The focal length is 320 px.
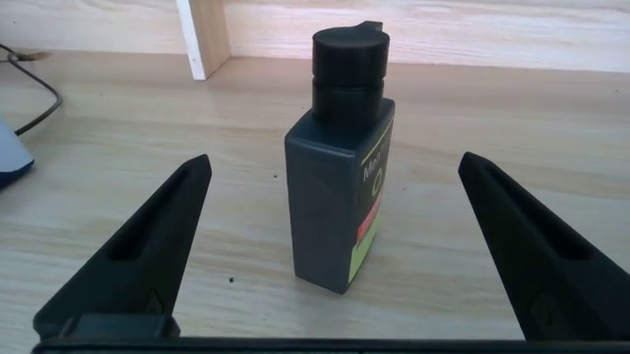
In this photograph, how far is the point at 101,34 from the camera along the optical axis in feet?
1.754

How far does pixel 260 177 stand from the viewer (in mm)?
275

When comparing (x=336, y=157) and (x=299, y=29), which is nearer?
(x=336, y=157)

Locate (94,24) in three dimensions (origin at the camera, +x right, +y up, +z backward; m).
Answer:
(-0.356, 0.252, -0.524)

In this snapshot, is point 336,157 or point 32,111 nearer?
point 336,157

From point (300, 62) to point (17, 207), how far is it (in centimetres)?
37.4

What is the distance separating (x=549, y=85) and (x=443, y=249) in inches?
13.13

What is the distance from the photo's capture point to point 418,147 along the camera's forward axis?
12.06 inches

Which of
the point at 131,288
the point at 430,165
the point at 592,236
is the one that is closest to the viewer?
the point at 131,288

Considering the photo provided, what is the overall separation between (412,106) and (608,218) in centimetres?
20.2

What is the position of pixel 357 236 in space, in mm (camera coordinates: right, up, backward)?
(22, -30, -164)

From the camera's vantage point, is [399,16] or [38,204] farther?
[399,16]

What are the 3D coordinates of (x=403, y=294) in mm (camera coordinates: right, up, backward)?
(52, -68, -188)

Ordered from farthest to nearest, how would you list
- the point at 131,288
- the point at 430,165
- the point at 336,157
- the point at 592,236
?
the point at 430,165, the point at 592,236, the point at 336,157, the point at 131,288

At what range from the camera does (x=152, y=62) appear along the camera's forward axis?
1.646 ft

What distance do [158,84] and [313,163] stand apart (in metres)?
0.388

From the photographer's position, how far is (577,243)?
7.8cm

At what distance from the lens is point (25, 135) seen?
34.0 cm

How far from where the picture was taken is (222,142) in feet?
1.050

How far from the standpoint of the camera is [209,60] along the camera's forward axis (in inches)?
17.93

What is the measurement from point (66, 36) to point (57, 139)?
0.336 meters

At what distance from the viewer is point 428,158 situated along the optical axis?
0.292 m

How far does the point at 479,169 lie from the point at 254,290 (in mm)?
141
